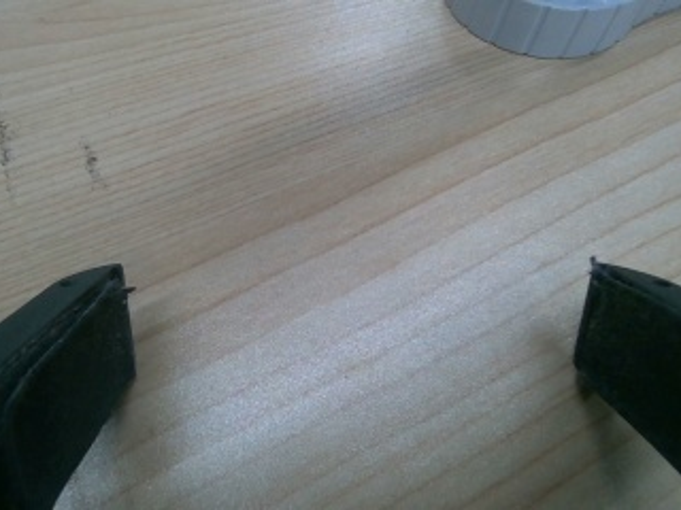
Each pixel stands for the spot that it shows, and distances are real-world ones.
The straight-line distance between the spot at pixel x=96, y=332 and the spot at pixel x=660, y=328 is nine centimetres.
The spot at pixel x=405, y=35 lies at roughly fourteen centimetres from the camera.
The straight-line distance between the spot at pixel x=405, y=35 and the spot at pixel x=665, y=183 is eight centimetres.
